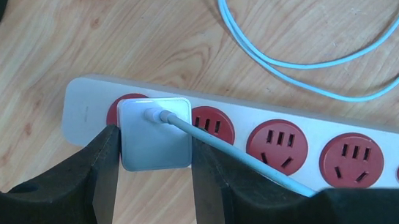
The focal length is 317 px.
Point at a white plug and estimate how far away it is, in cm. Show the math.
Position in the image: (154, 131)
Edge pixels: (154, 98), (155, 169)
Size in pixels = √((155 - 154)² + (169 - 98)²) = 71 px
Physical size ≈ 3.2 cm
Depth = focal length × physical size / size in pixels = 317 × 3.2 / 71 = 14.3 cm
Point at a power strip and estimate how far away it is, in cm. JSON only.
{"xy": [312, 127], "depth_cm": 19.1}
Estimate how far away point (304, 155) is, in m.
0.191
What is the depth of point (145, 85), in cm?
20.7
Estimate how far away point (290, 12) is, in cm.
21.1
